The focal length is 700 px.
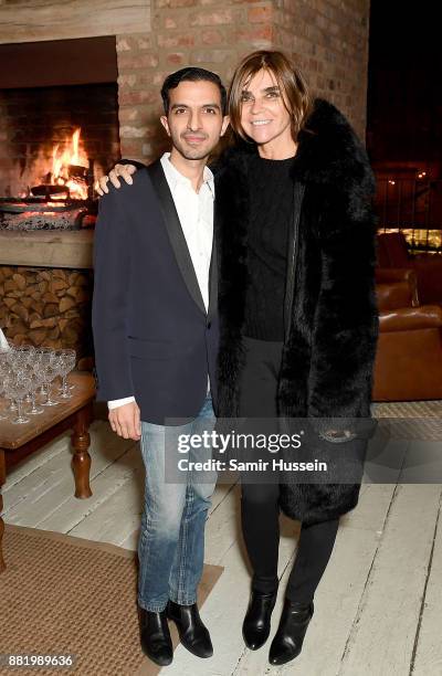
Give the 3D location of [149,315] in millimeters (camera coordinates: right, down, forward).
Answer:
(-180, -57, 1775)

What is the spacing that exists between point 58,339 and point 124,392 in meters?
2.51

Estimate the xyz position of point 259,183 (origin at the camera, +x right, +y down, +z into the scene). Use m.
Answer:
(0.10, -0.41, 1.88)

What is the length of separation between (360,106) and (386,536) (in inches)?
143

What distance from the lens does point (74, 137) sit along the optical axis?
5.62 metres

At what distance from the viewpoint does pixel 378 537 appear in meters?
2.65

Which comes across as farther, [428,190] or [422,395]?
[428,190]

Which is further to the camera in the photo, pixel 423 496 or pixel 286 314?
pixel 423 496

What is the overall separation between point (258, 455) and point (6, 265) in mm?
2745

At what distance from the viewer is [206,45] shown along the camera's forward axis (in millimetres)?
3621

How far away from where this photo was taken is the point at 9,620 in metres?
2.17

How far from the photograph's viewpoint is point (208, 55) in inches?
143

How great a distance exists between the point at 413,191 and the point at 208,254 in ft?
24.8

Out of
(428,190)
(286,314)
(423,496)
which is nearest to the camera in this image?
(286,314)

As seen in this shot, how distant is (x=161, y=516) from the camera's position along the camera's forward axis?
73.1 inches

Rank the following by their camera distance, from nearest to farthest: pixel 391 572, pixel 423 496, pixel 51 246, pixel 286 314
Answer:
pixel 286 314
pixel 391 572
pixel 423 496
pixel 51 246

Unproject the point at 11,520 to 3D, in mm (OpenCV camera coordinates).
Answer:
(-833, 728, 2801)

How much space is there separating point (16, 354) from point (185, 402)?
48.5 inches

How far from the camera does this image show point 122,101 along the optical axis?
3.90 m

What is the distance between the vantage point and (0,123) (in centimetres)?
578

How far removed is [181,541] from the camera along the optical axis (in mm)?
2037

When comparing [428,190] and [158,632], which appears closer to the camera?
[158,632]

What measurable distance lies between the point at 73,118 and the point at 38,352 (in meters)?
3.27
